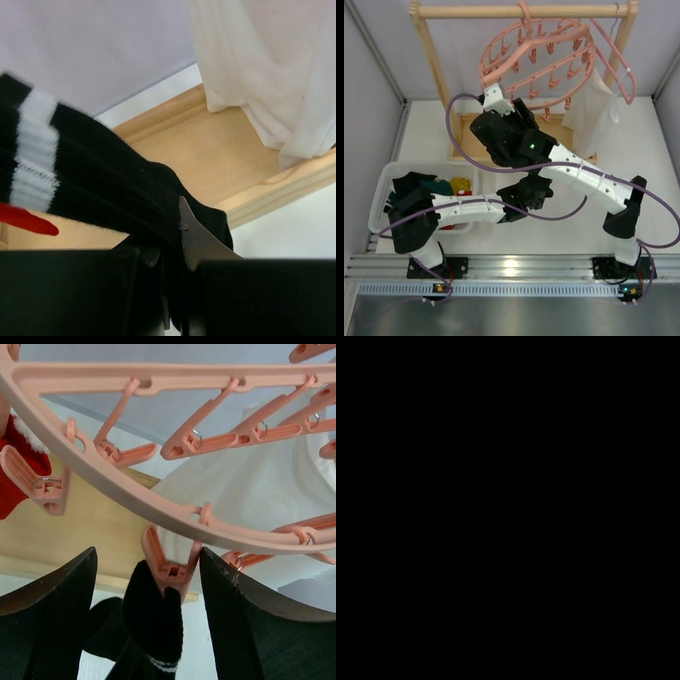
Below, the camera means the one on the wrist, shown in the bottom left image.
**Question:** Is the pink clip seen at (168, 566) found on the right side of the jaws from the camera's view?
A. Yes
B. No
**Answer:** A.

